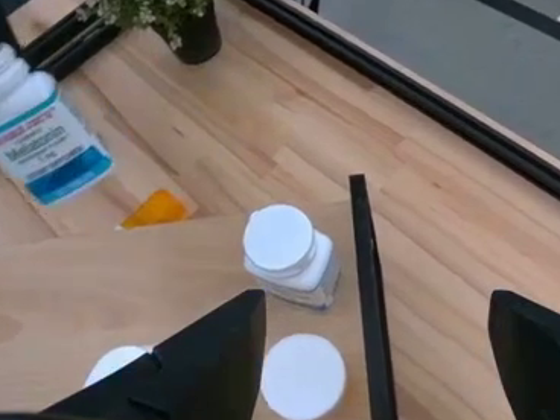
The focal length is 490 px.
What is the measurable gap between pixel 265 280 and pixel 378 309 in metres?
0.071

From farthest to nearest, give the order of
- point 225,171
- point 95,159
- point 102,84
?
point 102,84 > point 225,171 > point 95,159

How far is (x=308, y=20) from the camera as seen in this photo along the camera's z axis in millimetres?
653

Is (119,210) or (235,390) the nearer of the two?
(235,390)

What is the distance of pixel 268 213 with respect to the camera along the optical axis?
0.931 ft

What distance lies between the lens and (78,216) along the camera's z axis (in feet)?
1.991

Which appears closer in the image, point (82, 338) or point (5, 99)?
point (5, 99)

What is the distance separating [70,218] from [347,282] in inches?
15.67

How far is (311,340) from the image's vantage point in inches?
10.42

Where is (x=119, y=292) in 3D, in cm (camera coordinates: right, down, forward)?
(-11.7, 6.2, 38.0)

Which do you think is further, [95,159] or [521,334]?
[95,159]

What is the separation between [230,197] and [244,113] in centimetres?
11.7

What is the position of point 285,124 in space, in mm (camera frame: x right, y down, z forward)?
(8, -103, 601)

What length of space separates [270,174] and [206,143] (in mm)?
96

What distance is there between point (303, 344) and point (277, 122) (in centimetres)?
38.4

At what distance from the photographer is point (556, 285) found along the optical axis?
44.2cm

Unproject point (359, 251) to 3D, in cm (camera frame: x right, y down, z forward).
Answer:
(5.2, 2.7, 31.7)

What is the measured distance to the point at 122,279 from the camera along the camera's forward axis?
384mm

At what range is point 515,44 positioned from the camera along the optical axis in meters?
1.595

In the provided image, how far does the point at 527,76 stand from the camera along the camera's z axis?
1.531 m

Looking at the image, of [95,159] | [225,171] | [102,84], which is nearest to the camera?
[95,159]

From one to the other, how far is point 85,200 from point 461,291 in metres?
0.442

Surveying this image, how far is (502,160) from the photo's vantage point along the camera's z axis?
1.667 ft
